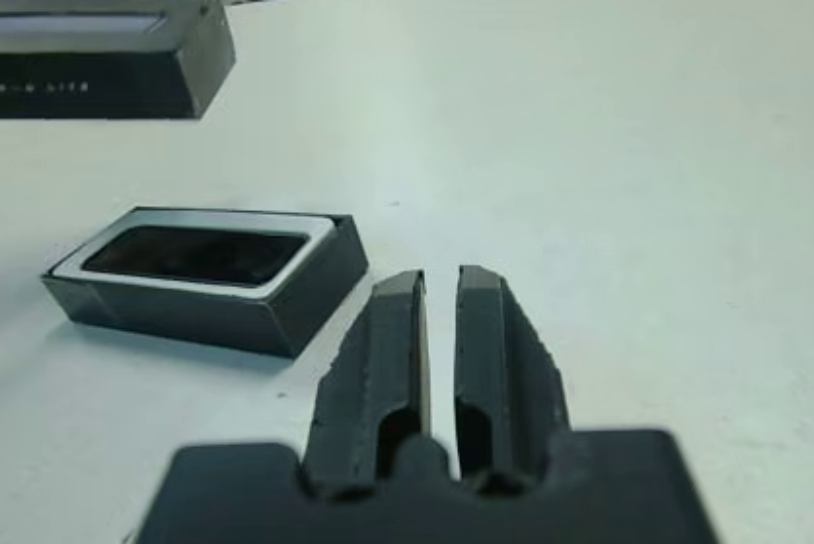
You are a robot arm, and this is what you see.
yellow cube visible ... 0
